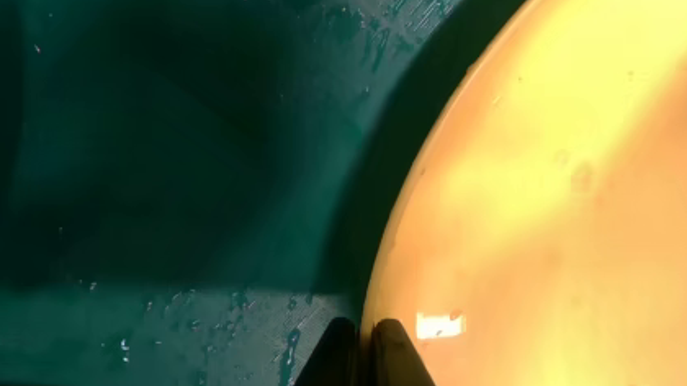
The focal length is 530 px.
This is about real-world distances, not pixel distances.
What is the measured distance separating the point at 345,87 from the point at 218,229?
0.036 m

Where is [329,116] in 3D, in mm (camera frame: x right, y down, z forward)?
(-3, -14, 98)

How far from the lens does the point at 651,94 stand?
102 mm

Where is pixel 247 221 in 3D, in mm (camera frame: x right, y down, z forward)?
(-18, 5, 103)

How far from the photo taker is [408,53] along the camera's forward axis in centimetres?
9.5

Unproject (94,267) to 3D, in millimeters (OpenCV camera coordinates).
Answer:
(-47, 14, 102)

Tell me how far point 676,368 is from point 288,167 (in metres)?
0.104

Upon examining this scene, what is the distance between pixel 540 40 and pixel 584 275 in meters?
0.052

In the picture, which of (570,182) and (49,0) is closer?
(49,0)

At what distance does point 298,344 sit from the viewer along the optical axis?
11.3 cm

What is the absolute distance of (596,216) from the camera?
110 millimetres

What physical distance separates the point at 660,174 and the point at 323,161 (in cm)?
7.1

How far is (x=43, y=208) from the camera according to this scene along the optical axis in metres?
0.097

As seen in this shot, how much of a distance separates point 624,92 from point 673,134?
16 mm

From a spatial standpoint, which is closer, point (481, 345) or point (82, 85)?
point (82, 85)

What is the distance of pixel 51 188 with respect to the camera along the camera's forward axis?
0.314 feet

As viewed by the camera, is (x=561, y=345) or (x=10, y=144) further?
(x=561, y=345)

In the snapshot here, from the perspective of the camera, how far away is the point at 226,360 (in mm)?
112

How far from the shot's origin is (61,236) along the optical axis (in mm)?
99

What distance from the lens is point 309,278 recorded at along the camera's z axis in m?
0.108

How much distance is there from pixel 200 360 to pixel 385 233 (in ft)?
0.150
